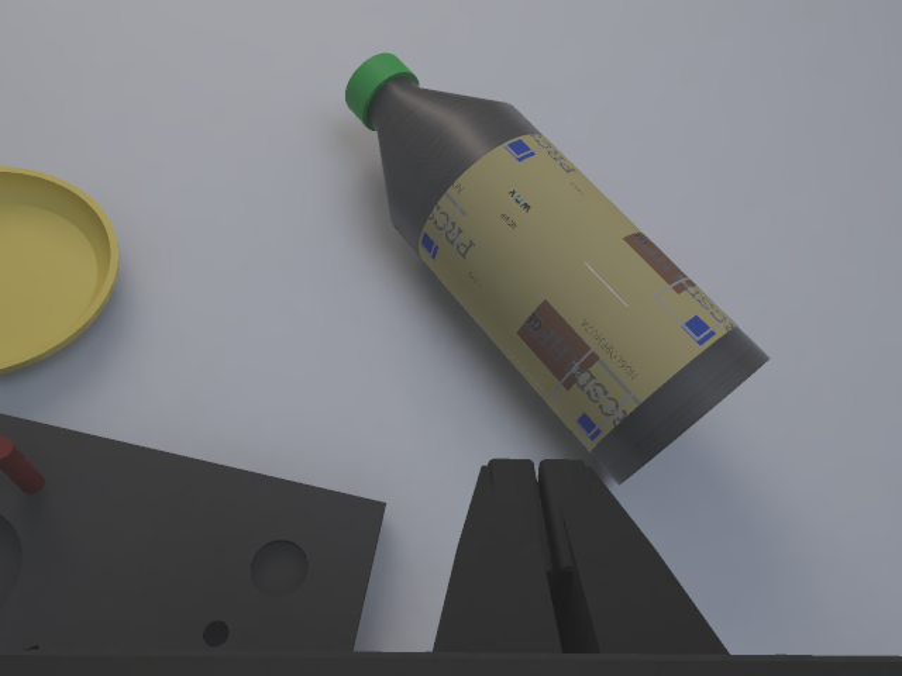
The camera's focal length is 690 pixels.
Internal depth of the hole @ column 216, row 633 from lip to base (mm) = 5
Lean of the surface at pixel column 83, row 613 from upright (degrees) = 90
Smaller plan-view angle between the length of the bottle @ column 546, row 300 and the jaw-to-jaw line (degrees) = 51
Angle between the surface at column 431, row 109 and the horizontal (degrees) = 33
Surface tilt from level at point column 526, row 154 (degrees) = 2
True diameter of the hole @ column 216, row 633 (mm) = 7
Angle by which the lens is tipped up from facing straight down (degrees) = 33
